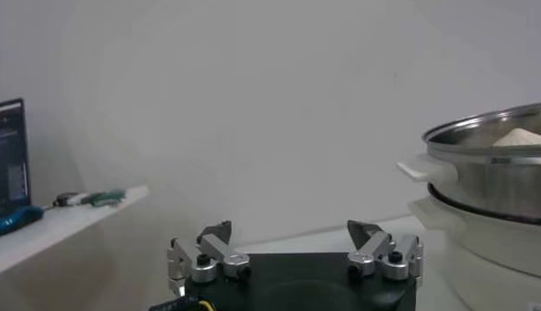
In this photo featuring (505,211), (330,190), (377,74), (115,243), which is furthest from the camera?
(115,243)

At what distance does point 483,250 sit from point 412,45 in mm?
462

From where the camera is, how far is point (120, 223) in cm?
74.8

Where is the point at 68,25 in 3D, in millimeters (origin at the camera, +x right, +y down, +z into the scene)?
(-476, -307, 685)

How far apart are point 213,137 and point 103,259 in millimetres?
454

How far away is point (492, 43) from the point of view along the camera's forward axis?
59.4cm

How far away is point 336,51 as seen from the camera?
62.9 cm

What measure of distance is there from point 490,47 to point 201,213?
74.6cm

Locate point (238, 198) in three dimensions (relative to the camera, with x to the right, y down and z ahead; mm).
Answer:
(-77, 104, 706)

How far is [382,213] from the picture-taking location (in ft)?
2.218

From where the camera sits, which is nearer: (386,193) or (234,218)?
(386,193)

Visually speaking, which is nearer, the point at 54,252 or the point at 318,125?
the point at 318,125

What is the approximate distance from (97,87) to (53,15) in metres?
0.191

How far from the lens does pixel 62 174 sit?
0.742m

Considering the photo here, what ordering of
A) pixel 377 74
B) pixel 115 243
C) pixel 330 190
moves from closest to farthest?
pixel 377 74 → pixel 330 190 → pixel 115 243

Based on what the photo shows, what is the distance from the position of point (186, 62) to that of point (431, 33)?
538 millimetres

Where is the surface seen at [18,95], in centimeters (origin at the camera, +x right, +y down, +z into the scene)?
(-62.6, -14.9, 72.2)

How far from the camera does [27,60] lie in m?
0.708

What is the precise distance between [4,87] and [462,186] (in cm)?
98.3

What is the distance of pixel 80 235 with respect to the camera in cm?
76.3

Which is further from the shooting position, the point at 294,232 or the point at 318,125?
the point at 294,232

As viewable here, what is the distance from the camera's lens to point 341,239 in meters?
0.630

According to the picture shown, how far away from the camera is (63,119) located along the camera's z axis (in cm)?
71.9
